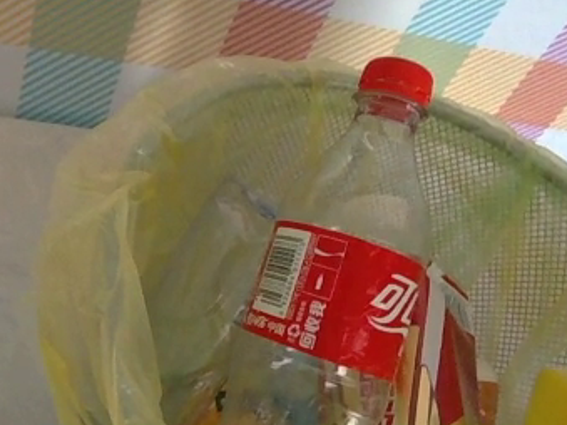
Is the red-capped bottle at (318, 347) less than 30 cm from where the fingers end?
yes
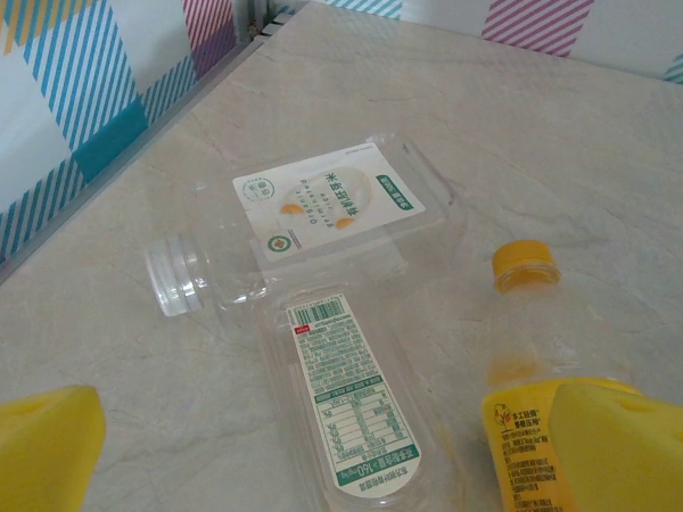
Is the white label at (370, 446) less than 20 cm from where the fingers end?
yes
